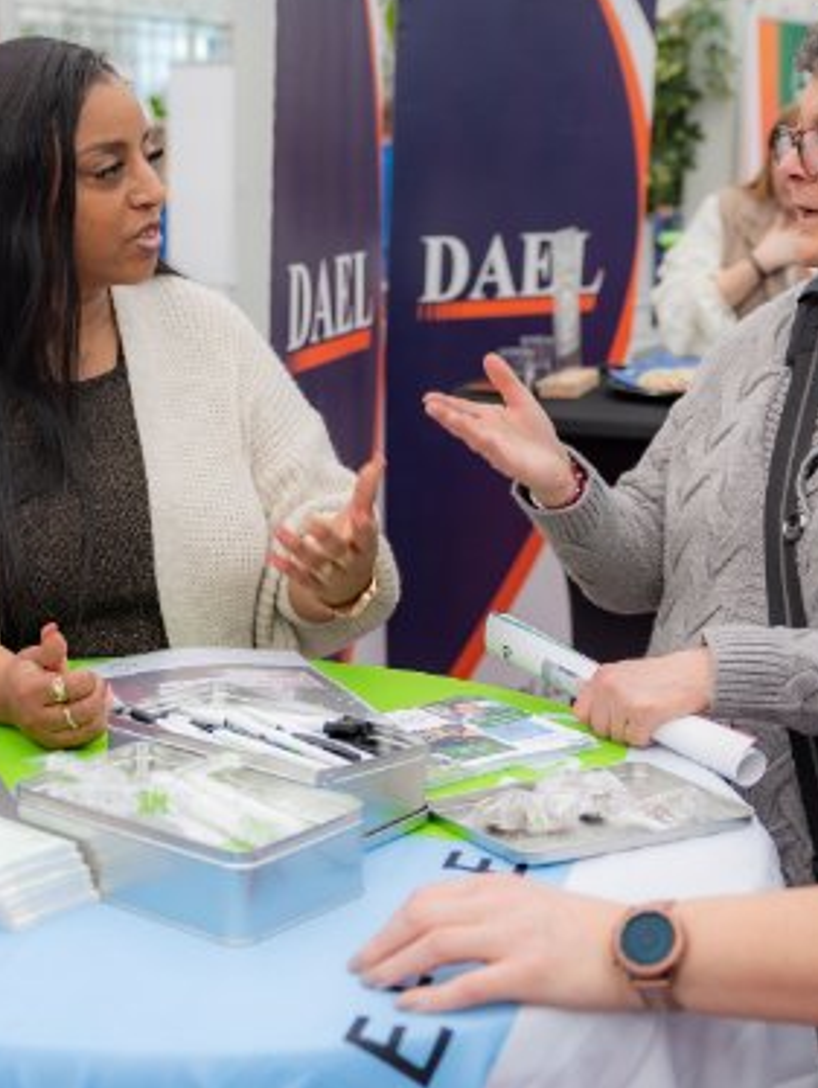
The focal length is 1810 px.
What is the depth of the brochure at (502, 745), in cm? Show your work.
Opposite edges: (427, 778), (595, 742)
Real span ≈ 16.5 cm
Span in pixels = √((595 − 427)² + (778 − 742)²) = 172 px
Distance from the camera = focal length × real span / span in pixels = 1810 × 16.5 / 172 = 173.6 cm
